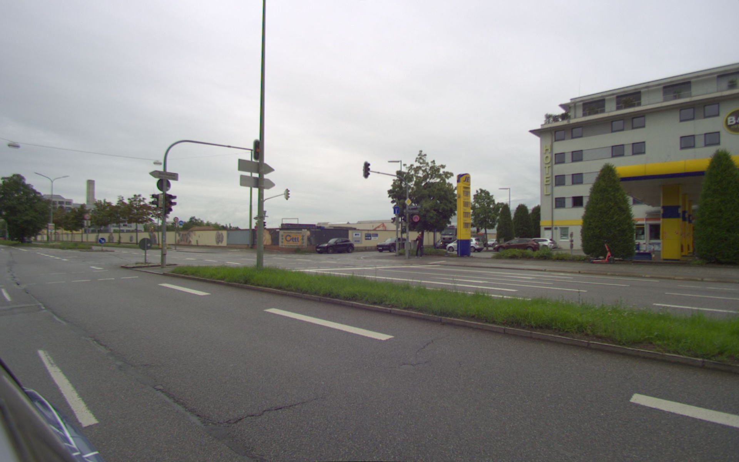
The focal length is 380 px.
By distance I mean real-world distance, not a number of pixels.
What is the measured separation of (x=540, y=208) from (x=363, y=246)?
2762 cm

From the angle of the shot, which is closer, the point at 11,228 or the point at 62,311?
the point at 62,311

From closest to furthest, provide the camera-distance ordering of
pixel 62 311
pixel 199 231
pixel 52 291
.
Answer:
pixel 62 311 → pixel 52 291 → pixel 199 231

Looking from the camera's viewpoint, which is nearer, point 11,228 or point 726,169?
point 726,169

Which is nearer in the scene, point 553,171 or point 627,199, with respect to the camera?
point 627,199

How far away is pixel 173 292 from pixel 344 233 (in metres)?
36.4

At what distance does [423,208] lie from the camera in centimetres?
2901

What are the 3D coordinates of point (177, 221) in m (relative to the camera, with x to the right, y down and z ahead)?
(-22.50, -0.97, 46.37)

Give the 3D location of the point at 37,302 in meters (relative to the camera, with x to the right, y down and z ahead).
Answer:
(-7.29, 1.58, 8.59)

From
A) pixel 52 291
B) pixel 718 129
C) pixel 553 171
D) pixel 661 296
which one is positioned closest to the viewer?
pixel 661 296

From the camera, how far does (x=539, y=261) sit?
881 inches

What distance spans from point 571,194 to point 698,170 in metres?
26.8

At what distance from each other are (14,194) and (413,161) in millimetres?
67011

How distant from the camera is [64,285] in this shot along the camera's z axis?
38.5ft

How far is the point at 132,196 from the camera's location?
55045 millimetres

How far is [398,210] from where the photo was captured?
30123 mm

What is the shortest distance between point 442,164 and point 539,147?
23.8 metres

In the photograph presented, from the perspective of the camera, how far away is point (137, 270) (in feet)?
53.3

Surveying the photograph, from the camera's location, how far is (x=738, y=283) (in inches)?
516

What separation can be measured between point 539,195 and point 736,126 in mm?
18849

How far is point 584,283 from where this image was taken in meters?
12.7

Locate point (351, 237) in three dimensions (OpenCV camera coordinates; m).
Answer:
(-1.43, 0.94, 47.00)

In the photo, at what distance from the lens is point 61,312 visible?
7.53 m
